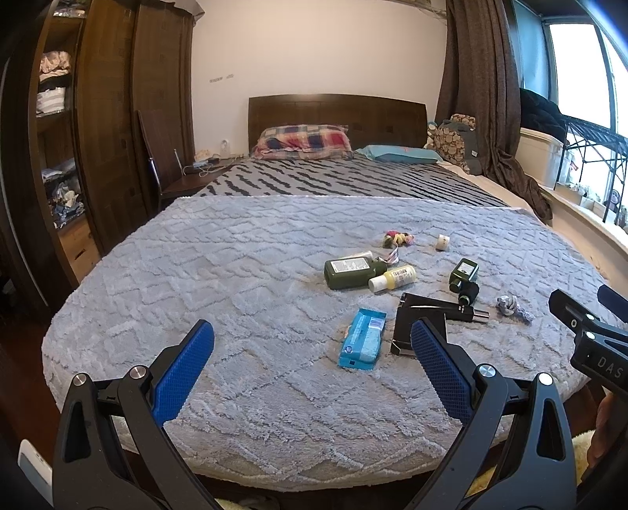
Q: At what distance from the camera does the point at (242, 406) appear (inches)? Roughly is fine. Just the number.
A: 8
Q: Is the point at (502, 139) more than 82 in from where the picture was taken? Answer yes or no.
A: No
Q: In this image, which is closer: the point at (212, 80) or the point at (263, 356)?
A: point at (263, 356)
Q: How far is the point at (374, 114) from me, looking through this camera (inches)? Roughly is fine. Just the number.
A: 66
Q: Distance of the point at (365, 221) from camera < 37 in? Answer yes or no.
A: Yes
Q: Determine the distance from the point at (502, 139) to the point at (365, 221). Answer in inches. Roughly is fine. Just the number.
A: 52
